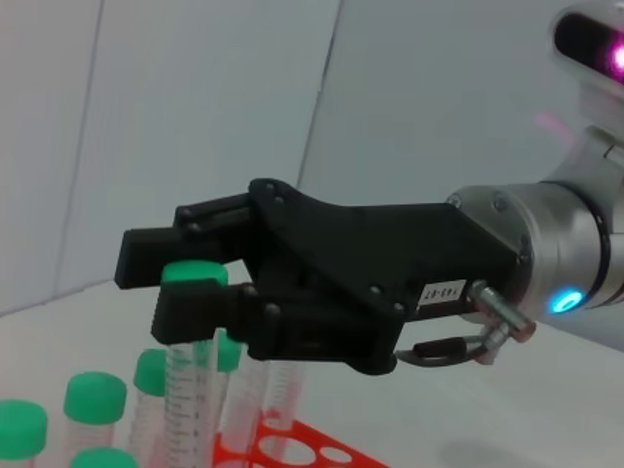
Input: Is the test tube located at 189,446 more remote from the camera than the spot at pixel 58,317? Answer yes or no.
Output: No.
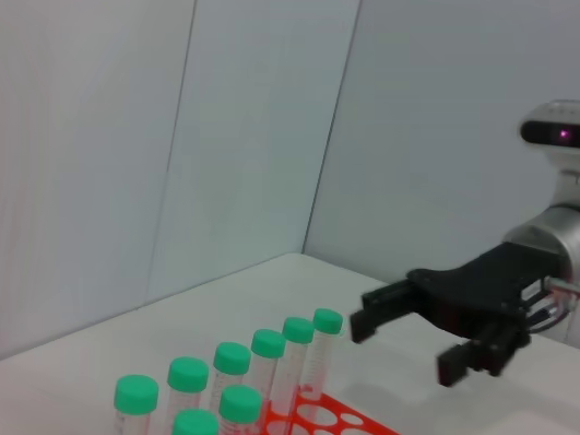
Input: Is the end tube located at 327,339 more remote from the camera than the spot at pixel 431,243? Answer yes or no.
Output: No.
